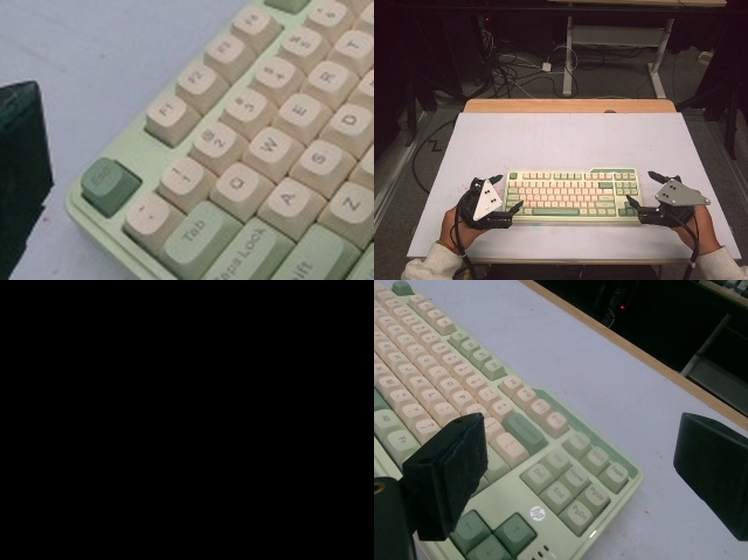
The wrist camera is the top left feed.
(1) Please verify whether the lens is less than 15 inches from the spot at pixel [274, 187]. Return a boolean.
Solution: true
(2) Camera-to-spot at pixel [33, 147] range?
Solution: 3.8 inches from the camera.
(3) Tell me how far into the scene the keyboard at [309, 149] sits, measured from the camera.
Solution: Maybe 6.6 inches.
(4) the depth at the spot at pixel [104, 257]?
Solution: Its depth is about 8.3 inches.
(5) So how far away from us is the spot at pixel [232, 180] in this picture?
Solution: The spot at pixel [232, 180] sits about 6.7 inches away.
